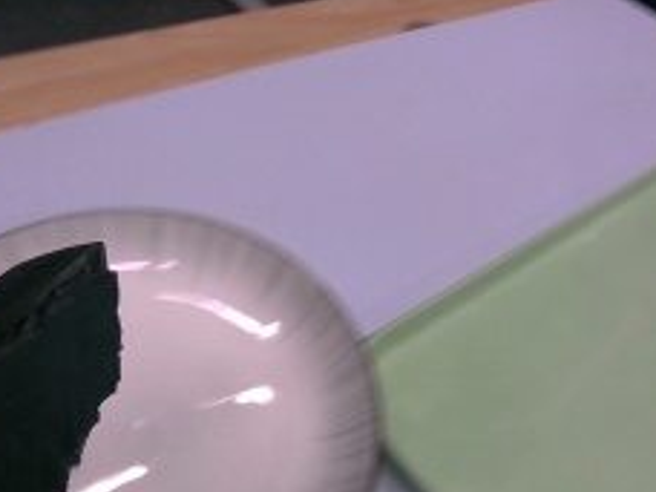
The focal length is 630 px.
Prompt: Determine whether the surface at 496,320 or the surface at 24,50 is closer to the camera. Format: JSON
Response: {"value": "surface at 496,320"}

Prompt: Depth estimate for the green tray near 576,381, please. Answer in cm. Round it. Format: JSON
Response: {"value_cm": 30}

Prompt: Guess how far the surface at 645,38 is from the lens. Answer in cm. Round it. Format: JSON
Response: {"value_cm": 60}

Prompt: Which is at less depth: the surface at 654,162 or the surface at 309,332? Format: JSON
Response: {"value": "surface at 309,332"}

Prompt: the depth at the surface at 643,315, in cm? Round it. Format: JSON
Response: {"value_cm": 33}

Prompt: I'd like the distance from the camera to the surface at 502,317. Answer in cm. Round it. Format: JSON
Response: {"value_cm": 31}

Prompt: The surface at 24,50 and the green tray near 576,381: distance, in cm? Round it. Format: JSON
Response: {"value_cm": 148}

